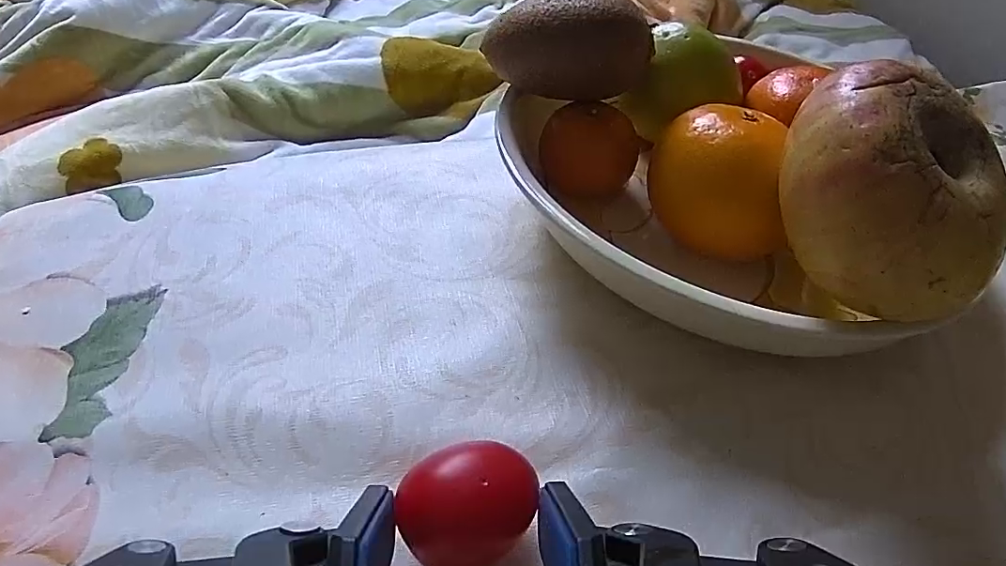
Q: will need to grip the small glossy red tomato-like fruit, how wide is it
(Unit: mm) Digits only.
A: 32
Q: Which of the pale floral bedspread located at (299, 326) and the small glossy red tomato-like fruit is the camera farther from?
A: pale floral bedspread
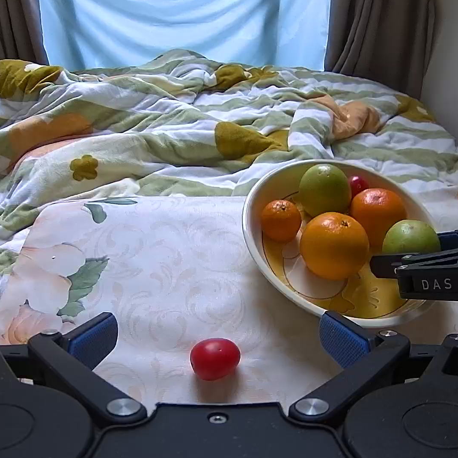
Q: will need to grip the red cherry tomato, how wide is it
(Unit: mm) Digits only.
A: 34
Q: Which of the red cherry tomato and the floral tablecloth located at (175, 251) is the camera farther from?
A: floral tablecloth
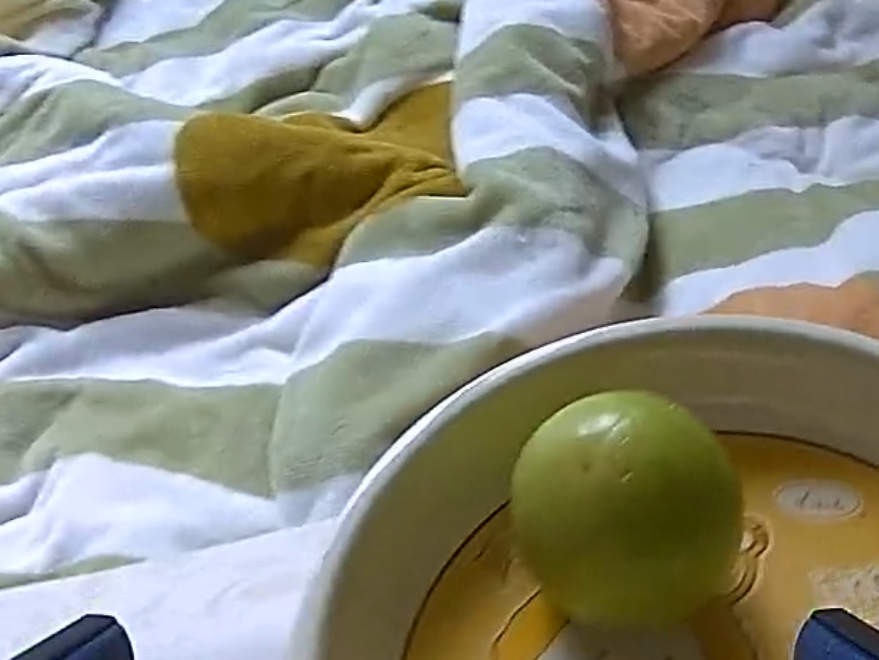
Q: will need to grip the green fruit, how wide is it
(Unit: mm) Digits only.
A: 50
Q: Which of the green fruit and the crumpled striped duvet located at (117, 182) is the camera farther from?
A: crumpled striped duvet
